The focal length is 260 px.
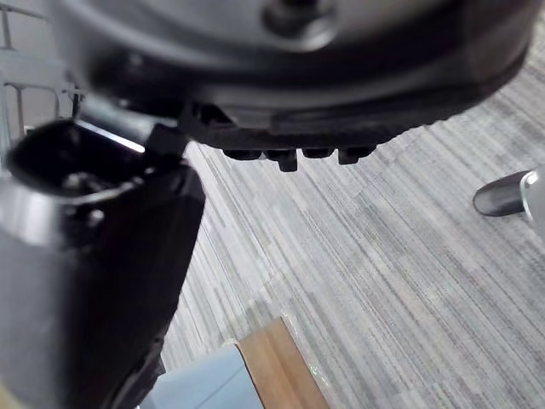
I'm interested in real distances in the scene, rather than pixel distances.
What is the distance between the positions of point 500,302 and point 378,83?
728 mm

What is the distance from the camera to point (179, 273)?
0.069 m

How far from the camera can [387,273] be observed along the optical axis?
0.710 meters

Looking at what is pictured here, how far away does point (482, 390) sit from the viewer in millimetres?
592

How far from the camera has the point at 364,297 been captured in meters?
0.766

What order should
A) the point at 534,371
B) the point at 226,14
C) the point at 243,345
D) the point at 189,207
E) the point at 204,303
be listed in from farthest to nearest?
1. the point at 204,303
2. the point at 243,345
3. the point at 534,371
4. the point at 189,207
5. the point at 226,14

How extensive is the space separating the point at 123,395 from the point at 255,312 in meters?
1.067

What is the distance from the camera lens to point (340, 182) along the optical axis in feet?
2.518

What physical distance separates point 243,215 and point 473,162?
2.695 ft

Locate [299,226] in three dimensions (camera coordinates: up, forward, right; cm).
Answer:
(-6.5, 89.8, 7.5)

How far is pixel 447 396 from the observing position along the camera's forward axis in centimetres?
64.6

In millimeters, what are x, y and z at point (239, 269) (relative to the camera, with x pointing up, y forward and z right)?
(-293, 1216, -181)

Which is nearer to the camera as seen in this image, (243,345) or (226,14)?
(226,14)

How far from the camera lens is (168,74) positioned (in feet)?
0.140

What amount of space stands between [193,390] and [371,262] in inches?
23.42

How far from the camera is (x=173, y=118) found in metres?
0.051

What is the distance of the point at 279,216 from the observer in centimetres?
96.1

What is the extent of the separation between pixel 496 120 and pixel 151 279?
27.08 inches

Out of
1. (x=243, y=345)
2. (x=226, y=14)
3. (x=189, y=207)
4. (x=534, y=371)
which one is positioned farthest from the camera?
(x=243, y=345)

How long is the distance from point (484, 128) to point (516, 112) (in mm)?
55

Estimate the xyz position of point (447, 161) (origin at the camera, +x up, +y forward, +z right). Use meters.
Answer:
(0.106, 0.586, 0.387)

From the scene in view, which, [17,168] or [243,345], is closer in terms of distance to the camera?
[17,168]

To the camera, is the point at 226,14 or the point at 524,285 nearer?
the point at 226,14
